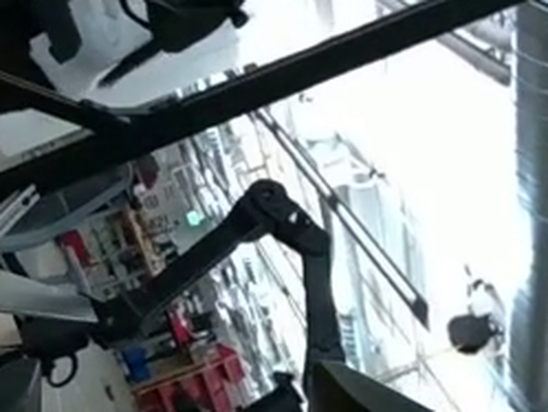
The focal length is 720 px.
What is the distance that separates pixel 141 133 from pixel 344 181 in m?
3.938

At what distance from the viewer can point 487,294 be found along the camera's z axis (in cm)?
397.0

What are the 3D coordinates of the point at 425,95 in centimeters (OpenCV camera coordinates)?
(74.4, -55.1, 393.1)

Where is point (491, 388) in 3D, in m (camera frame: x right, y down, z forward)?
(1.155, 0.996, 4.096)

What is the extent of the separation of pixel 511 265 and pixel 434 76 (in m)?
1.009

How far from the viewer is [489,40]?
3.367 meters

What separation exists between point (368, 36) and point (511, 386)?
3.355 m

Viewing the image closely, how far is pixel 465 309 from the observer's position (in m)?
4.108

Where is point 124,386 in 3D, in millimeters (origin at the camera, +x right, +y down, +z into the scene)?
(-965, 1172, 4494)

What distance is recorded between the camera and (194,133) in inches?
30.71

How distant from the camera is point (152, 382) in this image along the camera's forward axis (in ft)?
14.665

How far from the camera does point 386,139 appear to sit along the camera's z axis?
4381mm

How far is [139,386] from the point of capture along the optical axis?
447.8 centimetres

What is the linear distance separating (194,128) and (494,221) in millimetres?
3244

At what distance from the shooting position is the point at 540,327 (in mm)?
3391

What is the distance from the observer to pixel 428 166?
4120mm

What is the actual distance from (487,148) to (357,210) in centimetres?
117.7

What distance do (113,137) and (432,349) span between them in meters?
3.850
